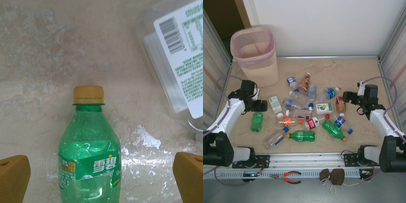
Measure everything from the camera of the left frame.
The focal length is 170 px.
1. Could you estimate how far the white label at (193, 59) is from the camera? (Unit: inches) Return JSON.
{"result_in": 5.5}
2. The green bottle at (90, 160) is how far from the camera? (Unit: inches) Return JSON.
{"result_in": 5.4}
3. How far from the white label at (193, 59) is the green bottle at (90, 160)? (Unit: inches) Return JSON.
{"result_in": 4.8}
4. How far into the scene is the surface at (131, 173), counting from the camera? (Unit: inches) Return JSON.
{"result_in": 7.8}
